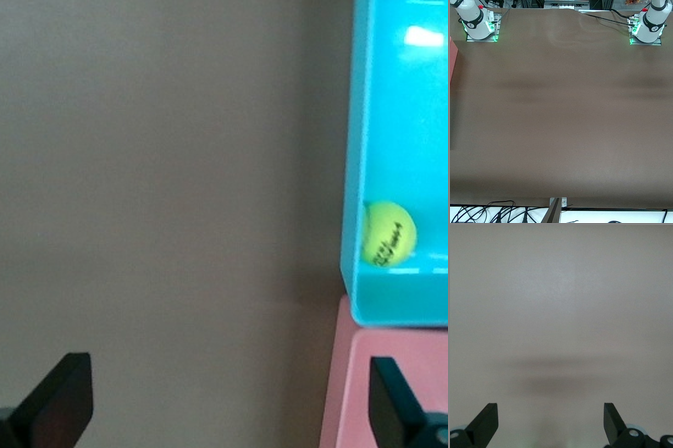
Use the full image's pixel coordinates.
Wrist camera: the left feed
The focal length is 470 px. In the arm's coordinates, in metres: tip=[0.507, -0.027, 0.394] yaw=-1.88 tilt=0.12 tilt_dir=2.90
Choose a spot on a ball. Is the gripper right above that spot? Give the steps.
Ball: pixel (387, 233)
Going straight down, the gripper lands at: (249, 174)
Error right in the picture ≈ 0.135 m
Error up in the picture ≈ -0.050 m
Picture right, in the arm's axes = (cos(yaw), sin(yaw)) = (cos(-1.88), sin(-1.88)) = (-0.304, -0.953)
Picture up, in the arm's axes = (-sin(yaw), cos(yaw)) = (0.953, -0.304)
Move = error right × picture right + error up × picture up = 0.135 × (-0.304, -0.953) + (-0.050) × (0.953, -0.304) = (-0.089, -0.113) m
Target = tip + move = (0.507, -0.027) + (-0.089, -0.113) = (0.418, -0.140) m
Length of the move = √((-0.089)² + (-0.113)²) = 0.144 m
Lined up (within 0.02 m)? 0.144 ≥ 0.02, so no
